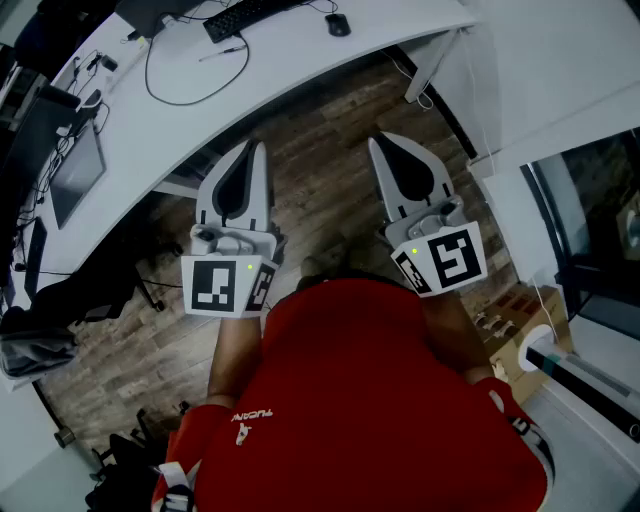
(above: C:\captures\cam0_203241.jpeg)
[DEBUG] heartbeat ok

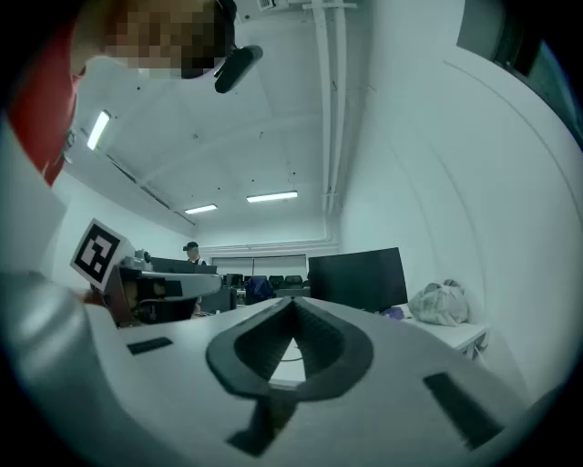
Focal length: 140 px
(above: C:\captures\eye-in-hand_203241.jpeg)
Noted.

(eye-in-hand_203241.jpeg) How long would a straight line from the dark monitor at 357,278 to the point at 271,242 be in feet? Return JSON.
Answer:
{"result_ft": 11.8}
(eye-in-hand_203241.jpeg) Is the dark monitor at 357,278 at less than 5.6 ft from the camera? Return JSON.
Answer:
{"result": true}
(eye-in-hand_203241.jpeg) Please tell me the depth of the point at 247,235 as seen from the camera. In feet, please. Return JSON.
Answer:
{"result_ft": 14.7}
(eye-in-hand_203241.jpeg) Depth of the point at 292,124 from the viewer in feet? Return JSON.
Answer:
{"result_ft": 6.7}
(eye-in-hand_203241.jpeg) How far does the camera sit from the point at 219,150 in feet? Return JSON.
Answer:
{"result_ft": 8.1}
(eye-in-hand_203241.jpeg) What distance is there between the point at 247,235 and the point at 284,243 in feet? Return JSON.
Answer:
{"result_ft": 4.4}
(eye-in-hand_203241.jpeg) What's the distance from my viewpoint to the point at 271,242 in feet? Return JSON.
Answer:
{"result_ft": 13.9}
